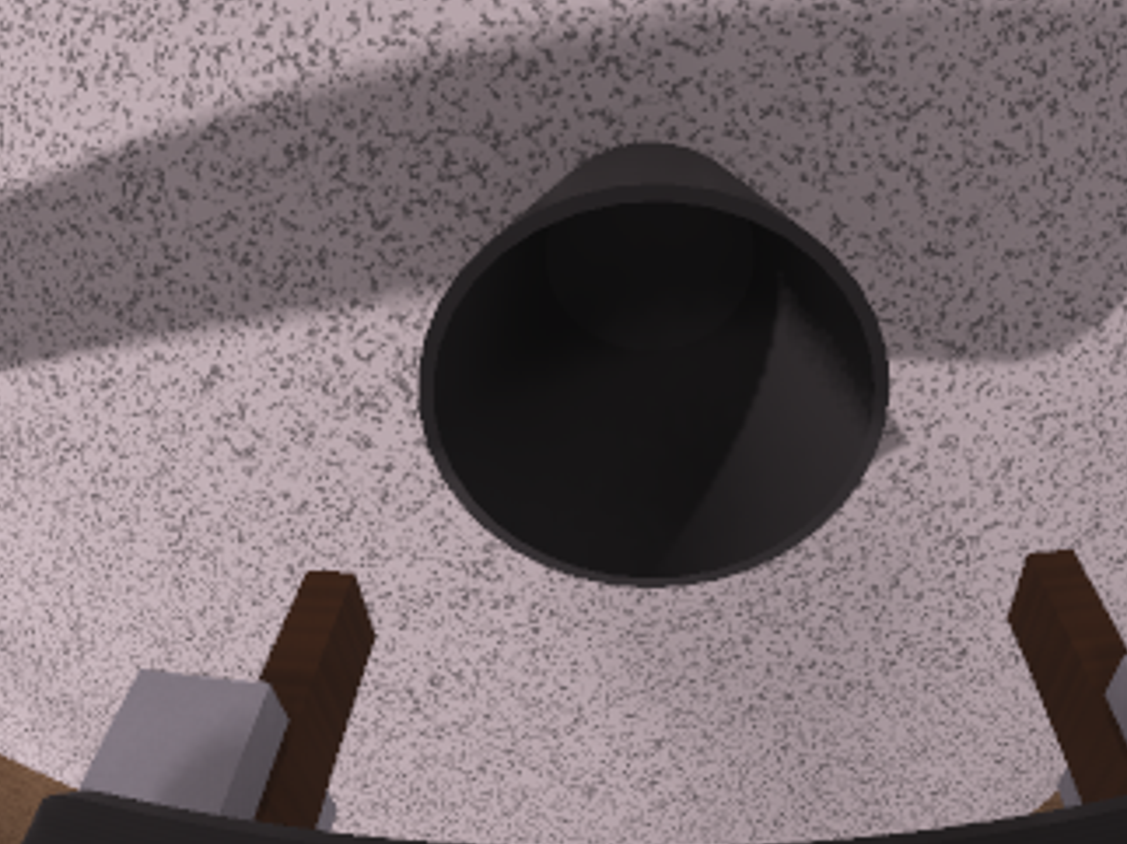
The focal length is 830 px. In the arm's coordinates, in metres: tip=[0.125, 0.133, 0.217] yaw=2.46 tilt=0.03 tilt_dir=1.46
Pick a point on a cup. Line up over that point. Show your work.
Cup: pixel (652, 376)
Where the gripper would land: (665, 225)
Error right in the image ≈ -0.004 m
Error up in the image ≈ -0.039 m
Image right, in the arm's axes = (cos(yaw), sin(yaw)) = (cos(2.46), sin(2.46)) = (-0.777, 0.630)
Image up, in the arm's axes = (-sin(yaw), cos(yaw)) = (-0.630, -0.777)
Move = error right * image right + error up * image up = -0.004 * (-0.777, 0.630) + (-0.039) * (-0.630, -0.777) = (0.028, 0.028) m
New position = tip + move = (0.125, 0.133) + (0.028, 0.028) = (0.153, 0.161) m
Distance to move = sqrt(0.028^2 + 0.028^2) = 0.040 m
Already lined up (within 0.02 m)? 0.040 >= 0.02, so no
